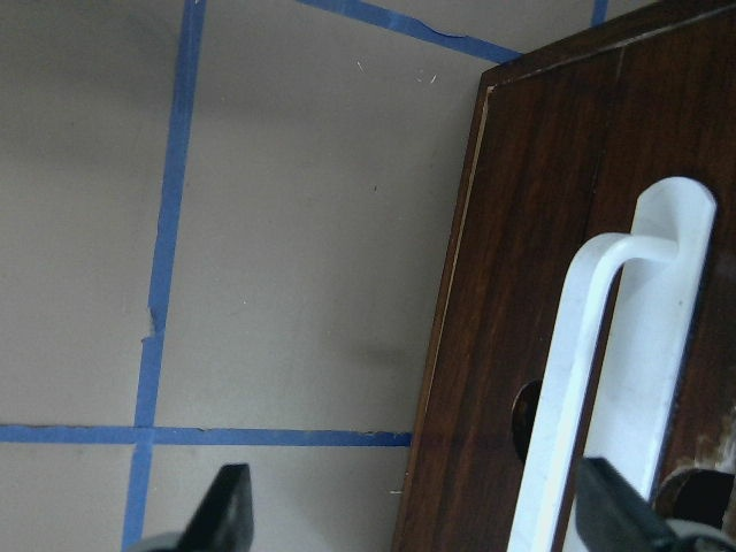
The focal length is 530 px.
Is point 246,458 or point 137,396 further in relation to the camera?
point 246,458

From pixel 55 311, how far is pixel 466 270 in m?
0.215

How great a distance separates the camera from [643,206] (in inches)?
7.34

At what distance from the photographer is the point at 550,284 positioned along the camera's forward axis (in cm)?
23.8

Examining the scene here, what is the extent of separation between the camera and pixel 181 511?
30.1cm

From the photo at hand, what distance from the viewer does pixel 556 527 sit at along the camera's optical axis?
0.622 feet

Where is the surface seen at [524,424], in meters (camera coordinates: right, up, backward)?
(0.071, -0.067, -0.242)

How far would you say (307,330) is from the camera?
0.309 meters

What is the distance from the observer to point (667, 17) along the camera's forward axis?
0.643ft

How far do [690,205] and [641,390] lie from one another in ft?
0.204

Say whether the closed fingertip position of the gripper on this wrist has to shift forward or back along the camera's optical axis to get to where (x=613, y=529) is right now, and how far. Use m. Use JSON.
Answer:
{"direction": "back", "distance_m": 0.038}

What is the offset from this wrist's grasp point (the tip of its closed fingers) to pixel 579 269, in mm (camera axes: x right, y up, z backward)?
(55, 60, -11)

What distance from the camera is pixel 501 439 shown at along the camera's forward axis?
0.831 ft

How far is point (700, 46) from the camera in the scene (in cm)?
18.2

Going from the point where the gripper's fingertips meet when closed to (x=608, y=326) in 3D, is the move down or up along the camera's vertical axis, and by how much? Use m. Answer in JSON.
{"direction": "up", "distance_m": 0.040}

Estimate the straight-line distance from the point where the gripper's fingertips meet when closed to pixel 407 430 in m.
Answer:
0.186

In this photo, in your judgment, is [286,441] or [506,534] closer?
[506,534]

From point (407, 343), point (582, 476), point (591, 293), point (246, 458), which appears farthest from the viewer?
point (407, 343)

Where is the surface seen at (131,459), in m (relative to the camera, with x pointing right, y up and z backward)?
(-0.128, -0.098, -0.288)

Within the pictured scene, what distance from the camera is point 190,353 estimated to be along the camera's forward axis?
0.289 metres

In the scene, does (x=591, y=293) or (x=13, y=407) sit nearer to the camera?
(x=591, y=293)

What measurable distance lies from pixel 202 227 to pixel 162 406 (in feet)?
0.327

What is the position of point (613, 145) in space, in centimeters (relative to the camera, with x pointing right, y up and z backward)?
(9.8, 5.3, -21.4)

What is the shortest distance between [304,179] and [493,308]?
12.4cm

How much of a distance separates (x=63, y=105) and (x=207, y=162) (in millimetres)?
69

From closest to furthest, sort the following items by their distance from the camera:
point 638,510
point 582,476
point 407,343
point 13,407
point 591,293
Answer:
point 638,510 < point 582,476 < point 591,293 < point 13,407 < point 407,343

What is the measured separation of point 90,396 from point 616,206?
266mm
